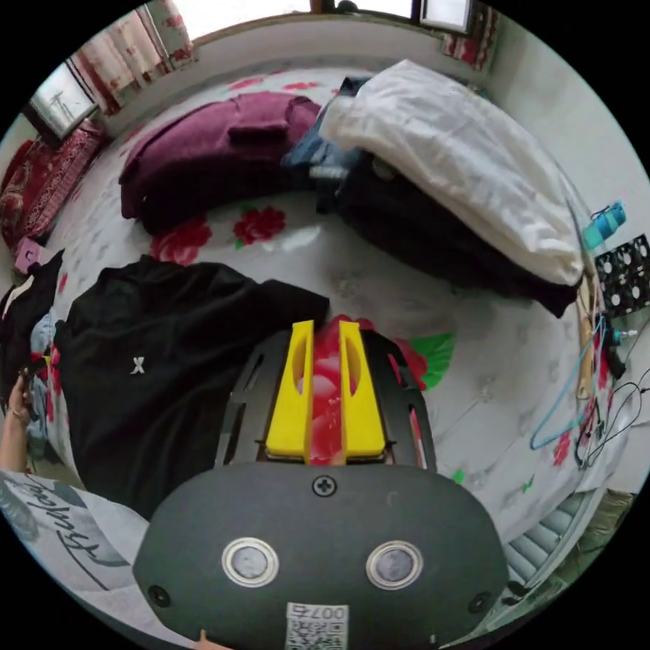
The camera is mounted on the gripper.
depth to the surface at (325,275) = 32 cm
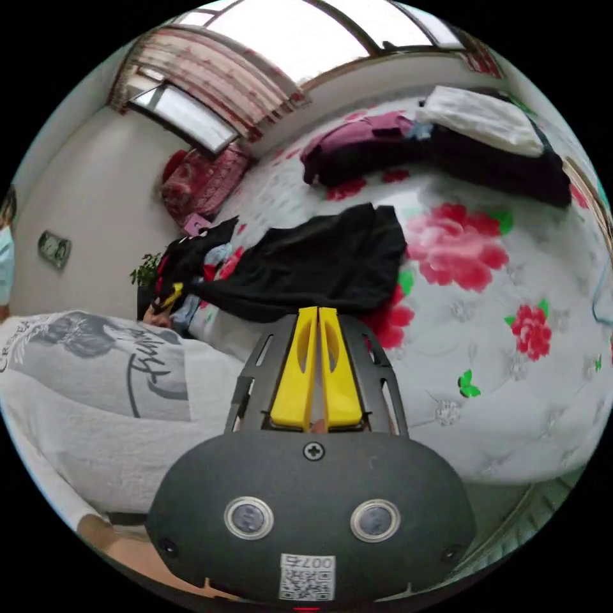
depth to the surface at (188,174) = 153 cm
